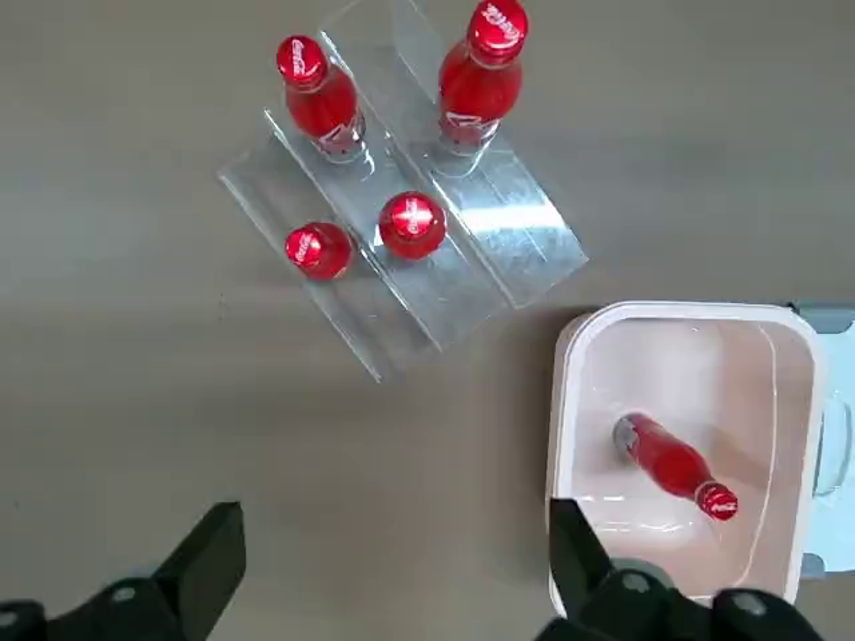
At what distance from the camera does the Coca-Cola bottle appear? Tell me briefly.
Looks like 49.3 cm.

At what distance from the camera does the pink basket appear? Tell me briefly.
Looks like 46.3 cm.

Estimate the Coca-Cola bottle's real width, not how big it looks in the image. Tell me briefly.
Something like 5.2 cm.

